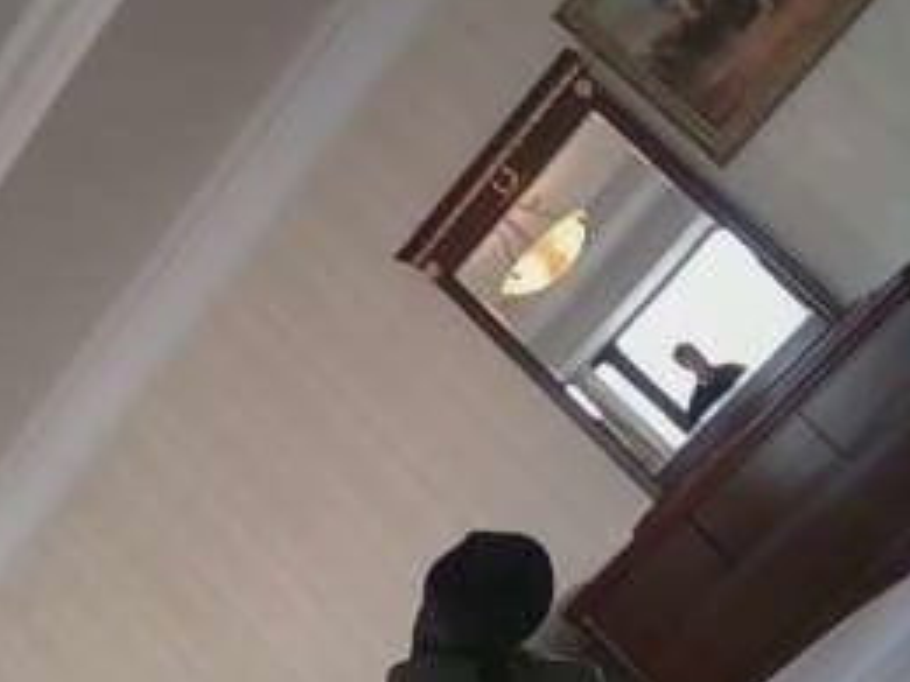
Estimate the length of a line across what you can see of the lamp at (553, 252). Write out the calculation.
True size: about 29.4 cm
Edges: (509, 297), (585, 220)
Size in the image = sqrt((585 - 509)^2 + (297 - 220)^2) = 108 px
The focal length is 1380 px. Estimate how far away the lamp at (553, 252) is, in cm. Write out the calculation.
Distance from the camera = focal length * true size / size in the image = 1380 * 29.4 / 108 = 375.7 cm
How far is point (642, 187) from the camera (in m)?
3.586
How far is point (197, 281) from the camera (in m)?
4.183
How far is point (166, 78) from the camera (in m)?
3.419
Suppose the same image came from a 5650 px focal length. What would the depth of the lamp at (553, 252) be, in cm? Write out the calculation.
Distance from the camera = focal length * true size / size in the image = 5650 * 29.4 / 108 = 1538.1 cm
